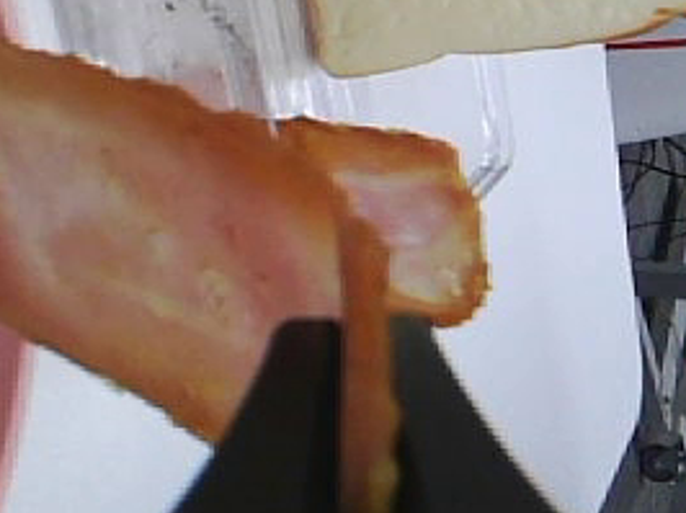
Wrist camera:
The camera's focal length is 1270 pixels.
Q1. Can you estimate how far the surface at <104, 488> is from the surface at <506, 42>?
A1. 15.3 centimeters.

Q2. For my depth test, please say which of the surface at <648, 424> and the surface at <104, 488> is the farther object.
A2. The surface at <648, 424>.

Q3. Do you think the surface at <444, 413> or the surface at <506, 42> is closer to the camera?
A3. The surface at <444, 413>.

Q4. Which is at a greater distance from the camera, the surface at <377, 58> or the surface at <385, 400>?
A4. The surface at <377, 58>.

